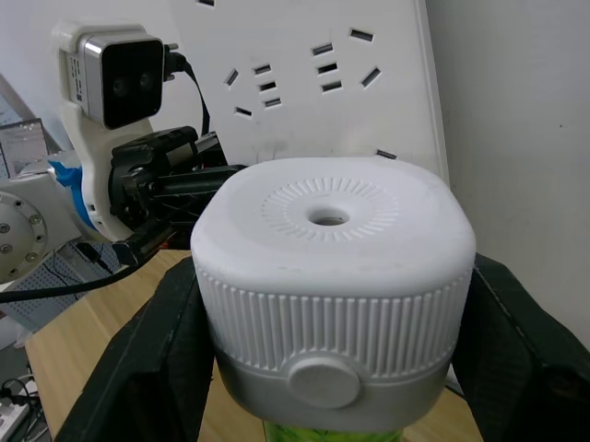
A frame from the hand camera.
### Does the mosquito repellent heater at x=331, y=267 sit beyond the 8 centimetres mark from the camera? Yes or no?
no

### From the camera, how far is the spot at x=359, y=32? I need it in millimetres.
That's 123 millimetres.

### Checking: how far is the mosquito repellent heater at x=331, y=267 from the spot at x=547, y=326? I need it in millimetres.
My estimate is 39 millimetres.

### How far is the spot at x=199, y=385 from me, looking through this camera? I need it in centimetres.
Maybe 7.2 centimetres.

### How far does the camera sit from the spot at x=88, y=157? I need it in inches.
I'd say 6.9 inches.

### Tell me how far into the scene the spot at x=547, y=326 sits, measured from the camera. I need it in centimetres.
The camera is 6.2 centimetres from the spot at x=547, y=326.

